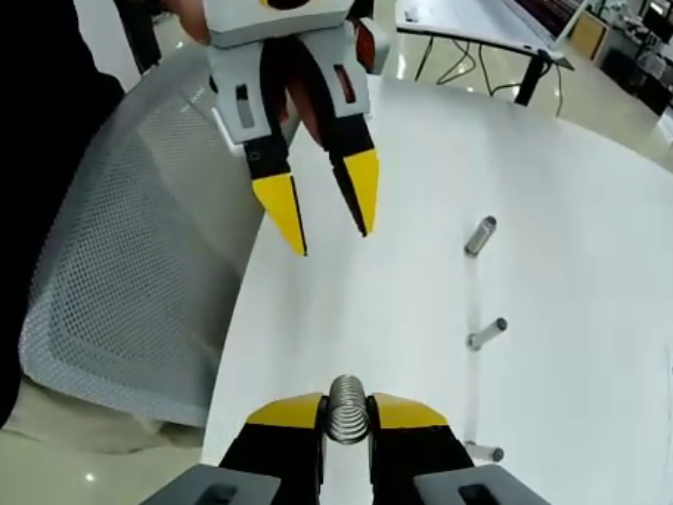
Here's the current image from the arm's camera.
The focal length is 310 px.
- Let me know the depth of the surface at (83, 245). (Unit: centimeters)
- About 17.8 cm from the camera.
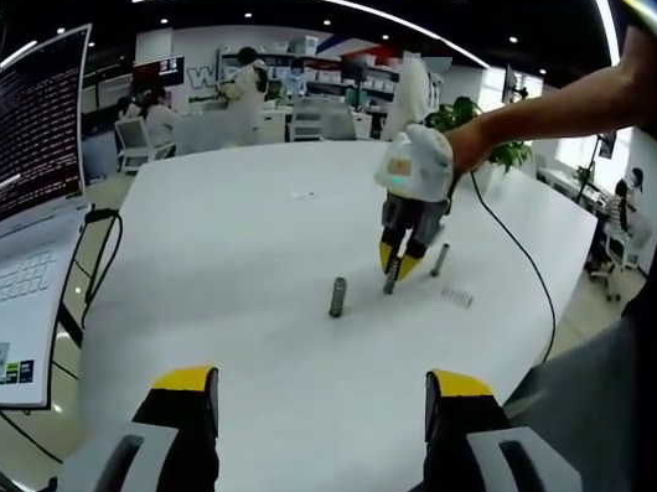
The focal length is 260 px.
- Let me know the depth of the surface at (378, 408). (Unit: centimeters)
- About 22.5 cm from the camera.
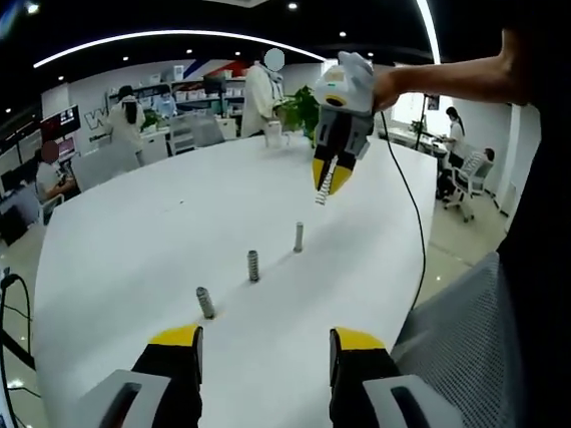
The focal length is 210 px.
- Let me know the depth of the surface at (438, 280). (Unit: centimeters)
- About 140.0 cm from the camera.
